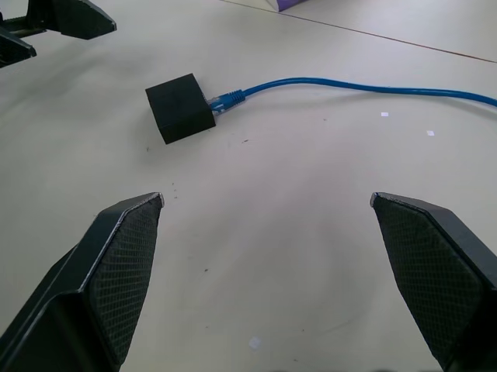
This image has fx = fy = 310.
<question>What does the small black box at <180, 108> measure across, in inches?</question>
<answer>1.6</answer>
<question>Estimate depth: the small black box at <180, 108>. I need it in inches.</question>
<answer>9.4</answer>
